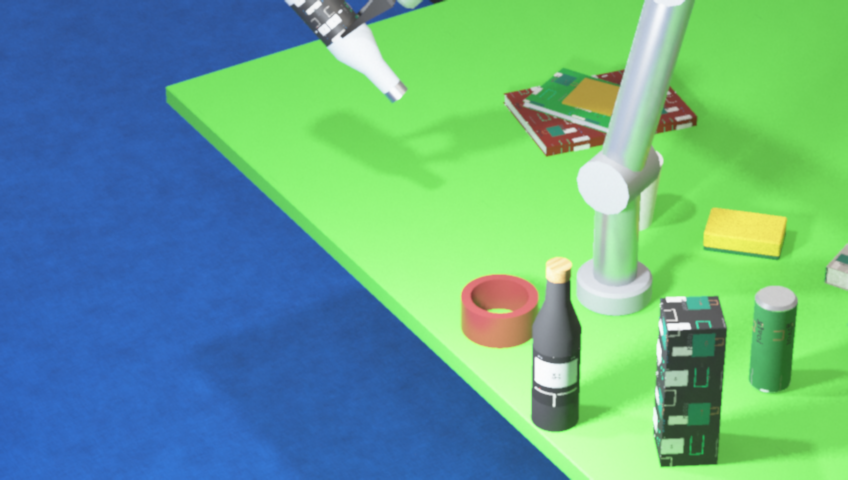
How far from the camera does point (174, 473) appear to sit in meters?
4.508

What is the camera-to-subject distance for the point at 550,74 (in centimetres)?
395.7

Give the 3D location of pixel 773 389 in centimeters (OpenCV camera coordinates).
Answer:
(43.9, 18.8, 328.2)

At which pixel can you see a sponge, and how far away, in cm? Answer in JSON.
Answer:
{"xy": [745, 234], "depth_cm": 353.9}

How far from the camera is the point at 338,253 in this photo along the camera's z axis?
358.0cm

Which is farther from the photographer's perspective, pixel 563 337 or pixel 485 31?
pixel 485 31

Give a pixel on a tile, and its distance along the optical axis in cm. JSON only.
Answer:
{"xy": [594, 97], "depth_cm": 384.4}

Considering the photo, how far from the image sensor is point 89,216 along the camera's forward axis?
5183 millimetres

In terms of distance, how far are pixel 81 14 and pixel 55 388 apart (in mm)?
1400

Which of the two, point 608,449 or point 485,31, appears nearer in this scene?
point 608,449

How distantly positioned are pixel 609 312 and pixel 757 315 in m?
0.254

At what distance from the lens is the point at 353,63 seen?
3.516m

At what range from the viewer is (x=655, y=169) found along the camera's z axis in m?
3.363

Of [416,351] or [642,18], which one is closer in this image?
[642,18]

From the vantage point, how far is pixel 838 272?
11.397 ft

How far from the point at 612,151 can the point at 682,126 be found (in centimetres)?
52.9

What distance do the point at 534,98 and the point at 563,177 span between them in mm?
183

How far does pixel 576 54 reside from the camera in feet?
13.148

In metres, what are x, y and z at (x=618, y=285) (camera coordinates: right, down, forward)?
(0.255, 0.060, 3.425)
